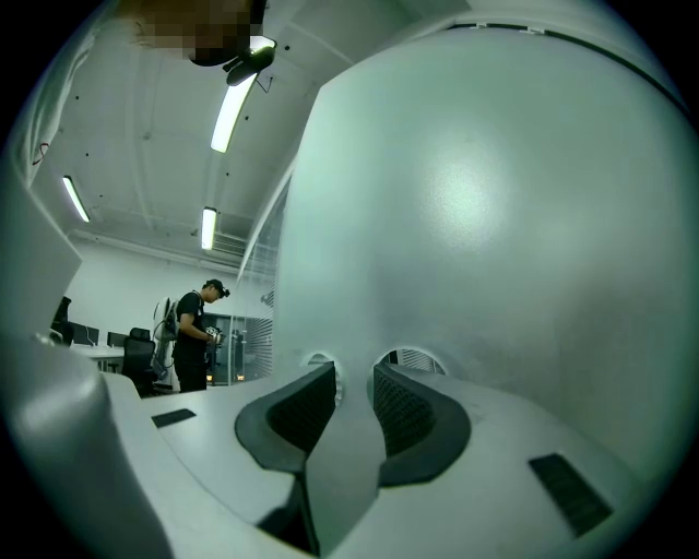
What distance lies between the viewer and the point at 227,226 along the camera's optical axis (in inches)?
116.10

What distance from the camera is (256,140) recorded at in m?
1.658

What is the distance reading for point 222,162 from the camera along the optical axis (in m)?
1.773

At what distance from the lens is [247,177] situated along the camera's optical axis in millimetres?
2141

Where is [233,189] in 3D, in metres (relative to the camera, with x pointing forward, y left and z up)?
(2.260, 2.021, 1.542)

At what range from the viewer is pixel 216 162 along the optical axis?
1.735 m

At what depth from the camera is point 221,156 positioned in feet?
5.536

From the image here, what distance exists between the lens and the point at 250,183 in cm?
226.9

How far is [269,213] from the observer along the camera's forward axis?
57.02 inches

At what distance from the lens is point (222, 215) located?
8.767ft

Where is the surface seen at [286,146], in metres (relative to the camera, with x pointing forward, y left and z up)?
(1.840, 0.898, 1.845)

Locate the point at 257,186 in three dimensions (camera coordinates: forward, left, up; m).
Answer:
(2.338, 1.583, 1.572)

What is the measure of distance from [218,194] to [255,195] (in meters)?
0.670

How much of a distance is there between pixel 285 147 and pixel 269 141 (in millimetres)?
247
